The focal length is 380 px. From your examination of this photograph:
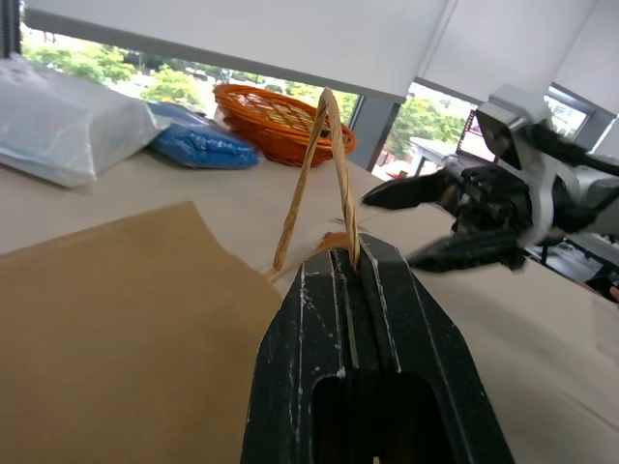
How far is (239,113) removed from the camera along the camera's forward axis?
57.6cm

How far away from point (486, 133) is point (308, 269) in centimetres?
24.2

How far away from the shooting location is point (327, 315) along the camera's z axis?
65mm

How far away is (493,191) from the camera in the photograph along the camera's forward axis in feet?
0.869

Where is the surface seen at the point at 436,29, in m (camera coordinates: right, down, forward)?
(0.475, -0.761, 1.419)

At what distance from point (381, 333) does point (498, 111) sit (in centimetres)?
23.6

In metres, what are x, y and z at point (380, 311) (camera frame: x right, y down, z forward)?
(0.012, 0.013, 0.065)

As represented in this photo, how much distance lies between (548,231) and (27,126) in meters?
0.465

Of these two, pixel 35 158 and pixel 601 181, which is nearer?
pixel 601 181

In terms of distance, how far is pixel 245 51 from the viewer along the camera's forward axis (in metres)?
0.865

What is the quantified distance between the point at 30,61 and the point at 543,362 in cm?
66.0

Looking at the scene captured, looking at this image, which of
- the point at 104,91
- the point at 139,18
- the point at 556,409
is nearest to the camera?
the point at 556,409

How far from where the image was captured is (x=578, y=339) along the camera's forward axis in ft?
1.531

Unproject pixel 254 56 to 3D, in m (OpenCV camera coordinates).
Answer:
(-0.129, -0.412, 0.890)

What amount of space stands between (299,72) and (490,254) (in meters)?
0.898

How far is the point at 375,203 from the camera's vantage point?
1.052ft

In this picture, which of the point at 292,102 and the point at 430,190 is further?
the point at 292,102

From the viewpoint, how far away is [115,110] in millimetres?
413

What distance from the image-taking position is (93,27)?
0.628 m

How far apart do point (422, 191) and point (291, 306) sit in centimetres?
27.4

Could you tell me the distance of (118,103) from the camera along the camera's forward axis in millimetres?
420

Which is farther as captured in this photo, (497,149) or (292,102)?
(292,102)

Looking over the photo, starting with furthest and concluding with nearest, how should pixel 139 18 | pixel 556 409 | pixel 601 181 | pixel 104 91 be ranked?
pixel 139 18 → pixel 104 91 → pixel 556 409 → pixel 601 181
